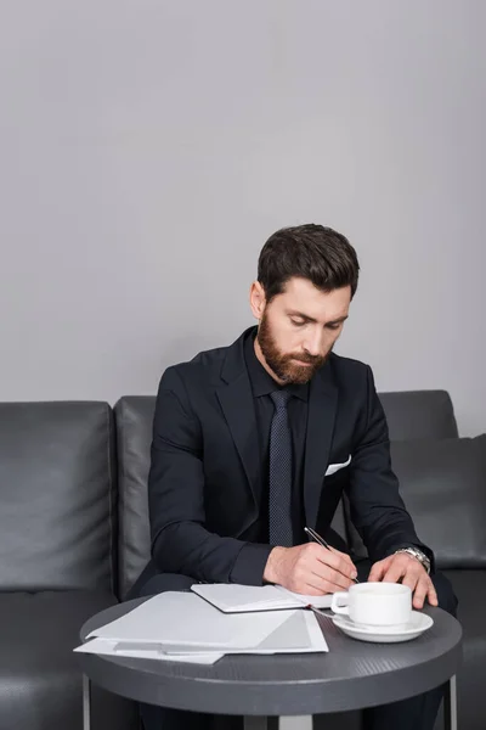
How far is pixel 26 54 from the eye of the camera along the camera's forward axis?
9.70 ft

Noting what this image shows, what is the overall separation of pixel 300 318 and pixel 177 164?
126 cm

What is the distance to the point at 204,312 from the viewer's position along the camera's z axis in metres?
3.03

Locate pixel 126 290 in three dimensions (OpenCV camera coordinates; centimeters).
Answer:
(-34, -22, 299)

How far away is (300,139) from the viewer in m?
3.11

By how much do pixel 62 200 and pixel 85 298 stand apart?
29 cm

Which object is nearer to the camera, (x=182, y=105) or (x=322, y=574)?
(x=322, y=574)

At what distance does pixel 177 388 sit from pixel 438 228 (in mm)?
1417

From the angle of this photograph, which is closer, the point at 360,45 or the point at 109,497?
the point at 109,497

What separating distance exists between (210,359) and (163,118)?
1.14 m

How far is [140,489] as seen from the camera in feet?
8.39

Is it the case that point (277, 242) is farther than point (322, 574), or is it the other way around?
point (277, 242)

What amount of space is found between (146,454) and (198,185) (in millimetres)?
884

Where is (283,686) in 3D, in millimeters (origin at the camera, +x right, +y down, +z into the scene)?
(47, 373, 1202)

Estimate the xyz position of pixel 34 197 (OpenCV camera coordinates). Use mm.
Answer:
(-593, -476, 2949)

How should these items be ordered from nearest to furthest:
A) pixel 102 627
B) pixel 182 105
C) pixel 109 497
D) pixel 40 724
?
1. pixel 102 627
2. pixel 40 724
3. pixel 109 497
4. pixel 182 105

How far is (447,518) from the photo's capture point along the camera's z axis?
2.62 m

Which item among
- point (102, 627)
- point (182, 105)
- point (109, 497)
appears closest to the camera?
point (102, 627)

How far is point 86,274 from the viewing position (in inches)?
117

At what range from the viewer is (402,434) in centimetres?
280

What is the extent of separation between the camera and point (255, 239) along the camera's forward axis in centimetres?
307

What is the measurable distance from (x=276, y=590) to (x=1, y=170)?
177 centimetres

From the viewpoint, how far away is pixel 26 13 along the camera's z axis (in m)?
2.96
